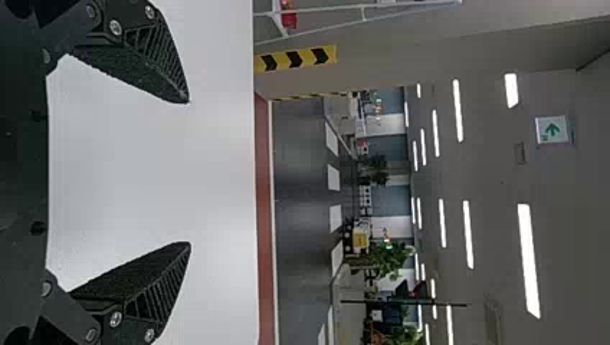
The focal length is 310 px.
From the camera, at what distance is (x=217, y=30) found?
49.5 centimetres

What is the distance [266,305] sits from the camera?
2.856 meters

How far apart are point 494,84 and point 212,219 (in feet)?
15.962

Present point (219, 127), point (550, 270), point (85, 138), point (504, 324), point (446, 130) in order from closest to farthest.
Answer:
point (85, 138), point (219, 127), point (550, 270), point (504, 324), point (446, 130)

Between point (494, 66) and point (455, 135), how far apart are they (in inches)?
177.99

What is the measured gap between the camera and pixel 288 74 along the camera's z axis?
2.434m

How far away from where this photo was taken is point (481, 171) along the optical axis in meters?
5.047

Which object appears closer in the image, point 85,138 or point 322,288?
point 85,138

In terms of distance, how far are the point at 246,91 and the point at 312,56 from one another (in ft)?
5.708

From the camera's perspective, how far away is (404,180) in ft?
34.782

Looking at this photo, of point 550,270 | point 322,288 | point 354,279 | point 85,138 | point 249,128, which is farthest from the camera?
point 354,279

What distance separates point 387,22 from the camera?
6.780ft

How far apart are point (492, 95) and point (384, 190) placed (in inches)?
259.09

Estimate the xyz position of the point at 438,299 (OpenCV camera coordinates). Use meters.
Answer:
(3.876, 3.888, 9.378)

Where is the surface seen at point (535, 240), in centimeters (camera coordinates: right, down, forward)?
(246.2, 75.8, 336.8)

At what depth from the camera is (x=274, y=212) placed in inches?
126.22

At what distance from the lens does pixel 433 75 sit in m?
2.582

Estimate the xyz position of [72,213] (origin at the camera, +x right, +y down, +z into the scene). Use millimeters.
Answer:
(-193, 34, 251)

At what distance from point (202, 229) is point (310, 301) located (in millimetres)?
4421

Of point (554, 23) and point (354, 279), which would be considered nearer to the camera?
point (554, 23)

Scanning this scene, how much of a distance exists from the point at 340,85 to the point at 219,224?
241.2 cm

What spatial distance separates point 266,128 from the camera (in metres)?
3.164

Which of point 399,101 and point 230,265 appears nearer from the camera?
point 230,265
